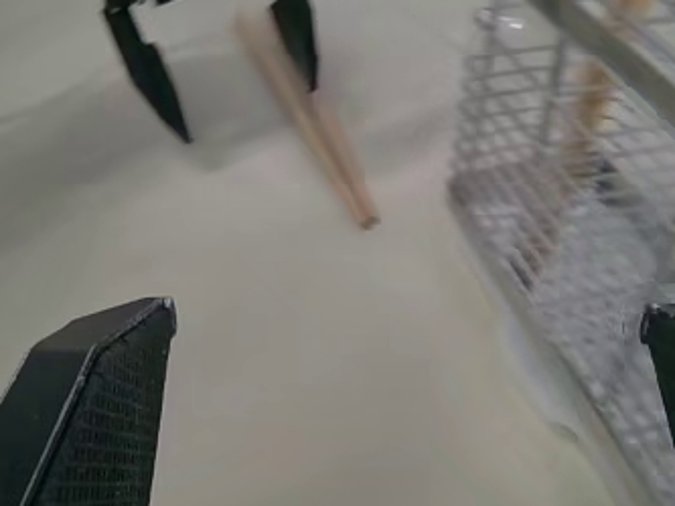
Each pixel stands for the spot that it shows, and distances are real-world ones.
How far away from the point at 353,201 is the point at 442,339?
0.095 meters

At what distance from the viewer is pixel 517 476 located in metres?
0.281

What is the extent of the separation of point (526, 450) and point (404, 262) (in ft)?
0.347

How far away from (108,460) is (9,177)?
1.168ft

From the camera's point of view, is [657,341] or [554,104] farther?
[554,104]

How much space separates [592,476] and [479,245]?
0.395 ft

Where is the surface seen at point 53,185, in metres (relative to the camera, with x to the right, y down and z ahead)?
(-0.141, -0.034, 0.390)

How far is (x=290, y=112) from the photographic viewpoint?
0.445 metres

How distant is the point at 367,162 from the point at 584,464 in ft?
0.627

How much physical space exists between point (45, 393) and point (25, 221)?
327 mm

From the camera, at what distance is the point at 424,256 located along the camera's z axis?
364 millimetres

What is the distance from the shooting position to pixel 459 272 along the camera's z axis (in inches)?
14.05

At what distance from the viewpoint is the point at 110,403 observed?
0.241 feet

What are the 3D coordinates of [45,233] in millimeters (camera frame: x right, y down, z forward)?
(-135, -9, 363)

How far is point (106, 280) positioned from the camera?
0.343 m

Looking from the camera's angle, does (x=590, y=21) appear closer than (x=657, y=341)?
No

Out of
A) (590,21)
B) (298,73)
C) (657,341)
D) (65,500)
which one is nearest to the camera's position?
(65,500)

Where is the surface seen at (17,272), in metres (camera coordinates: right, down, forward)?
(-0.141, 0.008, 0.345)

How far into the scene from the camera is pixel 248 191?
0.393 metres

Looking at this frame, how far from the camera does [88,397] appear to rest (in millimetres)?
69

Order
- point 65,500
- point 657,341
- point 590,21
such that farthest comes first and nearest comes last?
1. point 590,21
2. point 657,341
3. point 65,500

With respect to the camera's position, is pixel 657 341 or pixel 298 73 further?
pixel 298 73

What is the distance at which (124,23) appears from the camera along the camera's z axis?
1.240 ft
